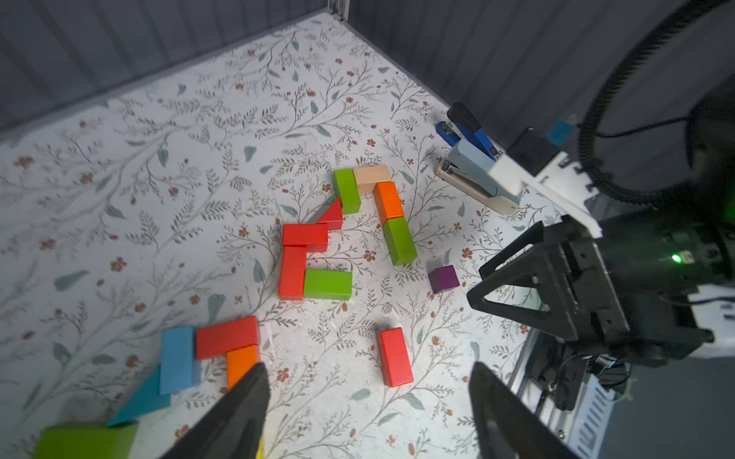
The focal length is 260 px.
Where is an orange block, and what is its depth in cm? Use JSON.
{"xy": [386, 193], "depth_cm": 40.2}
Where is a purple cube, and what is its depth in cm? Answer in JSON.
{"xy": [442, 278], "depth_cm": 36.2}
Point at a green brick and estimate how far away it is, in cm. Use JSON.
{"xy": [325, 284], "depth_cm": 32.4}
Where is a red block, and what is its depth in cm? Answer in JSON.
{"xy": [391, 343], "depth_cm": 31.3}
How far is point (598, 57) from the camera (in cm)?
41.9
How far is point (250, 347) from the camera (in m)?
0.279
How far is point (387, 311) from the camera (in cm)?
35.6
